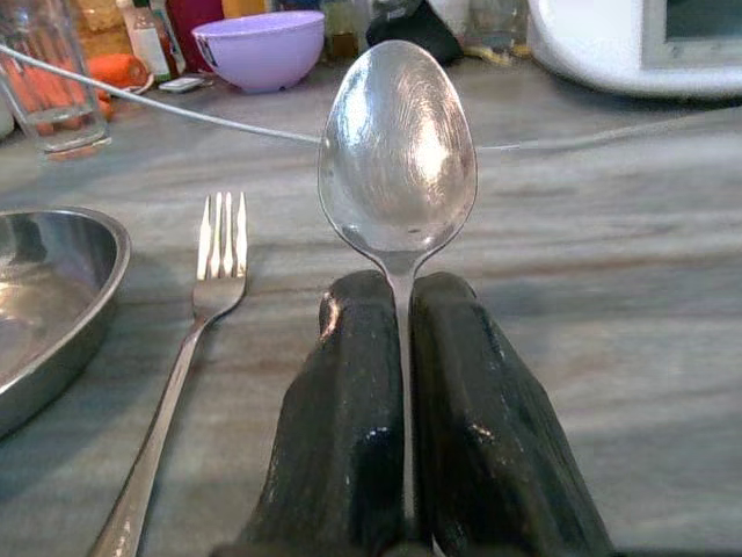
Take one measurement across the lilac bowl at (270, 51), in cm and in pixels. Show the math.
Actual size ≈ 11.8 cm
Edge pixels: (207, 61), (323, 44)
Apparent size = sqrt((323 - 207)^2 + (61 - 44)^2) = 117 px
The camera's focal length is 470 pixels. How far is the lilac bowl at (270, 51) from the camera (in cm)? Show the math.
Depth = focal length * actual size / apparent size = 470 * 11.8 / 117 = 47.4 cm
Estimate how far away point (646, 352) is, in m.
0.153
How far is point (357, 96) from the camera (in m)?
0.127
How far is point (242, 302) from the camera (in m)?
0.197
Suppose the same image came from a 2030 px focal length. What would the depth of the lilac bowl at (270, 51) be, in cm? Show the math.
Depth = focal length * actual size / apparent size = 2030 * 11.8 / 117 = 204.7 cm
